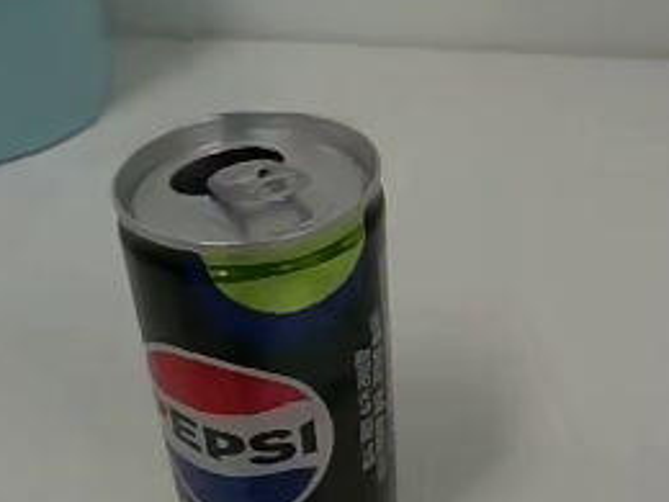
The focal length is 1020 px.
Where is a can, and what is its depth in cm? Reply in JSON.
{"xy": [258, 359], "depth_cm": 19.2}
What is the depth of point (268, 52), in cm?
51.3
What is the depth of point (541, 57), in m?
0.481
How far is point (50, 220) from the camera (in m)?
0.392
